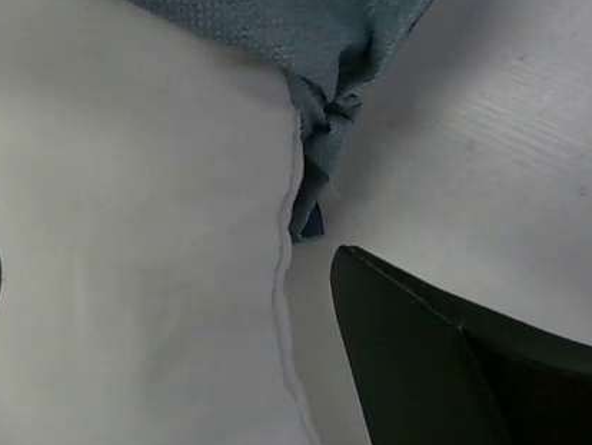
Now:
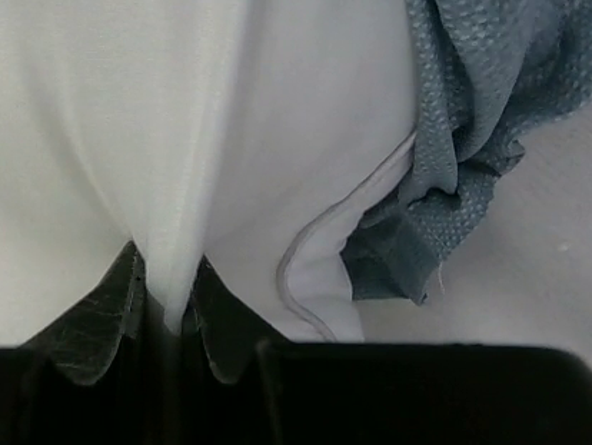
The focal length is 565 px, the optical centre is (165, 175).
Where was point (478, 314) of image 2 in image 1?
[425, 226]
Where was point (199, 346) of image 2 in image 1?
on the gripper
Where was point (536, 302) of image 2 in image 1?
[467, 203]
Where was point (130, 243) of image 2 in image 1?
moved
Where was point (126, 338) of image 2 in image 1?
on the gripper
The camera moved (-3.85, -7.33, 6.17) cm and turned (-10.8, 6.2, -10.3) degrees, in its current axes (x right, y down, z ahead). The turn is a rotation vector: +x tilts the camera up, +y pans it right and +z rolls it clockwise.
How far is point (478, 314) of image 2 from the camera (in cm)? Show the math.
In image 1: (425, 226)
Lens distortion: small
With the camera's turn undone = (425, 226) rotated by (10.8, -6.2, 10.3) degrees = (350, 158)
Shift in y = 158 - 314 = -156 px
Pixels from centre = 158 - 175 = -17 px
Depth = (focal length * move down - pixels from centre * move ahead) / shift = (565 * (-7.33) - (-17) * 6.17) / (-156) = (-4141.45 - (-104.89)) / (-156) = -4036.56 / (-156) = 25.9 cm
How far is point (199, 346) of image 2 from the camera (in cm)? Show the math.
In image 1: it moves with the camera, so can't triangulate
Estimated depth ≈ 8.0 cm
